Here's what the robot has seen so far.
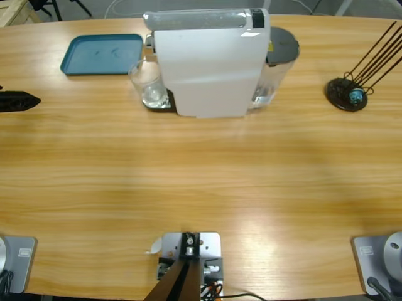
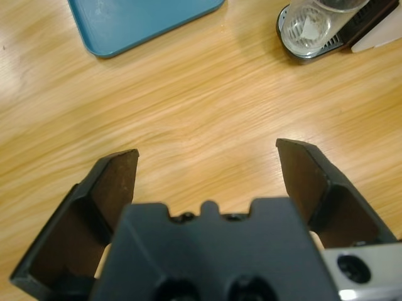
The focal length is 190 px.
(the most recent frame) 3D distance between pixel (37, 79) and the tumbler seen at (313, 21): 40.6 centimeters
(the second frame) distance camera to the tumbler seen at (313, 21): 20.3 centimeters
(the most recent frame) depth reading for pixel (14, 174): 30.1 centimeters
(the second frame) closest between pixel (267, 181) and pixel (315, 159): pixel (315, 159)
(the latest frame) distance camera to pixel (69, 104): 29.7 centimeters
